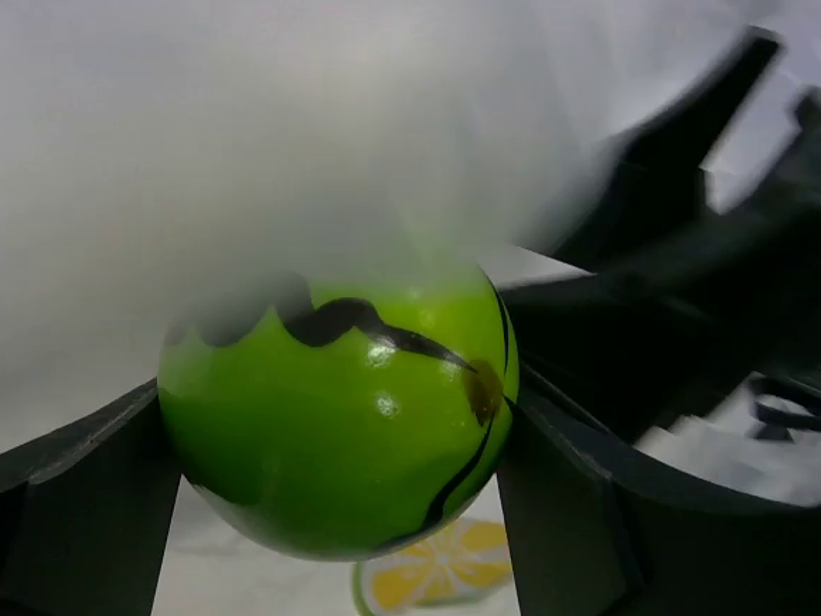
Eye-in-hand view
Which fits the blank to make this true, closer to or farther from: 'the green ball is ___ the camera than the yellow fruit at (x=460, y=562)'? Closer to
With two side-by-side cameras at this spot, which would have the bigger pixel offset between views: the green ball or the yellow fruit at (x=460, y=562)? The green ball
